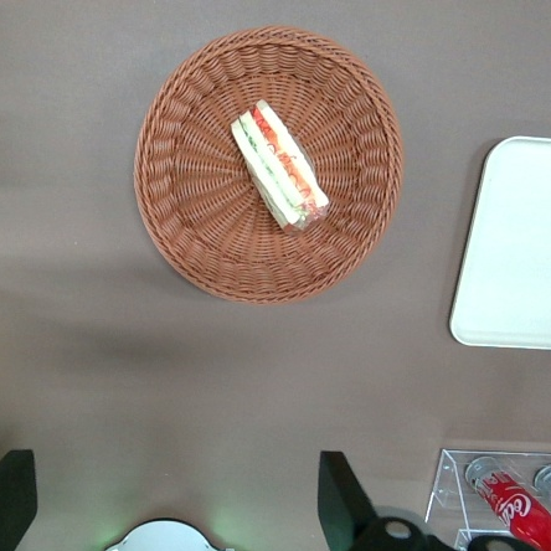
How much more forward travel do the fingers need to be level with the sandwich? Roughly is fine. 35 centimetres
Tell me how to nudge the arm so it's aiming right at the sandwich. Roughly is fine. 8 centimetres right, then 14 centimetres up
